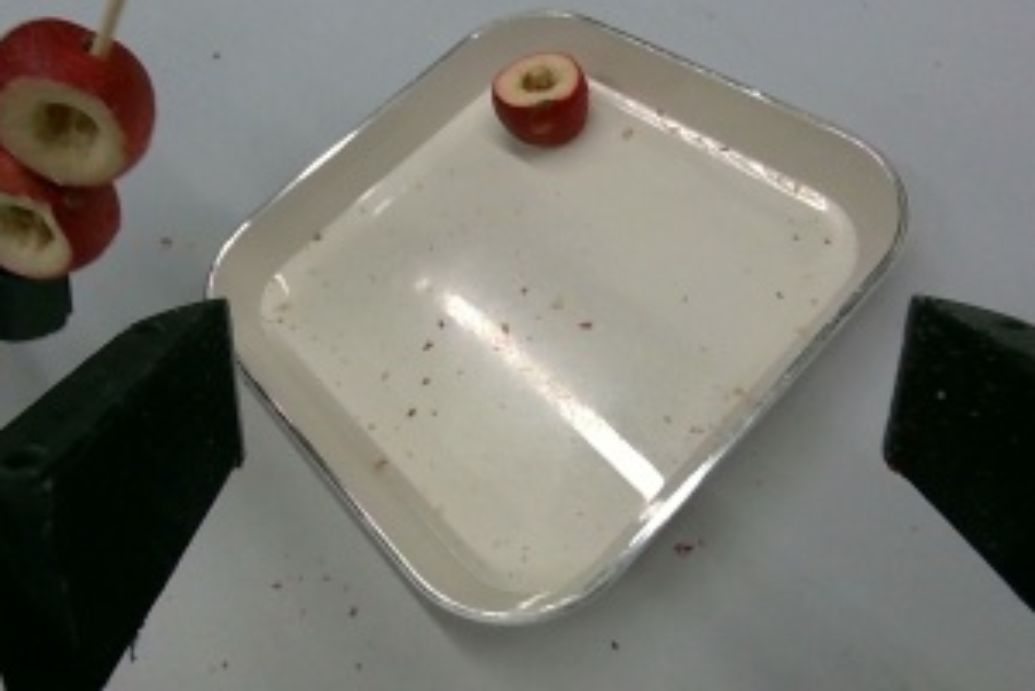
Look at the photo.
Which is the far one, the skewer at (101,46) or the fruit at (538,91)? The fruit sits farther back.
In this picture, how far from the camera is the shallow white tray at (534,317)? It's roughly 20.2 centimetres from the lens.
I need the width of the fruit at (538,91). roughly 2.8 centimetres
